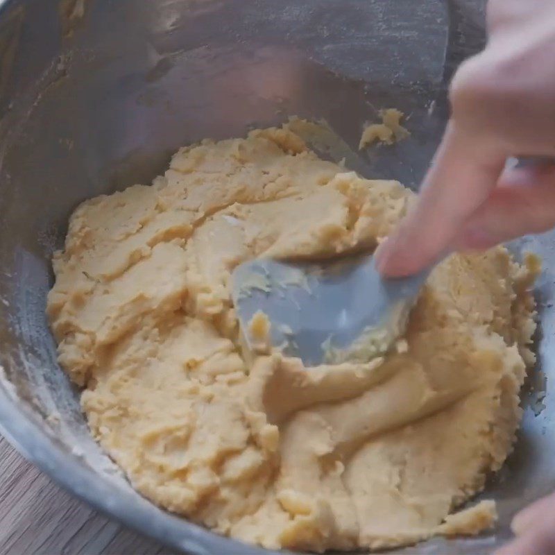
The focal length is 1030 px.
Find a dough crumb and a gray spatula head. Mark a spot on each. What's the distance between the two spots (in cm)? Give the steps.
Dough crumb: pixel (470, 520), depth ≈ 41.8 cm
Gray spatula head: pixel (325, 306), depth ≈ 48.0 cm
Difference in the image plane ≈ 10.2 cm
Depth difference = 48.0 - 41.8 = 6.2 cm
Distance = sqrt(difference in the image plane^2 + depth difference^2) = sqrt(10.2^2 + 6.2^2) = 11.9 cm
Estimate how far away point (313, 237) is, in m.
0.495
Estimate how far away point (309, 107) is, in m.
0.563
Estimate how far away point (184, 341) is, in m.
0.475
